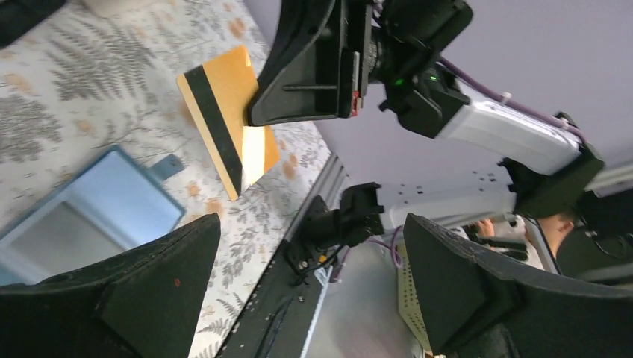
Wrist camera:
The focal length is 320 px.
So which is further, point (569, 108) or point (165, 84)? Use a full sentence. Comparing how far point (569, 108) and point (165, 84) are from the camera, the farther is point (569, 108).
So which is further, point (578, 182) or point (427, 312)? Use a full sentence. Comparing how far point (578, 182) and point (427, 312) are from the camera, the farther is point (578, 182).
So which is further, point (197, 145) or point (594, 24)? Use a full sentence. Comparing how far point (197, 145) and point (594, 24) are from the camera, the farther is point (594, 24).
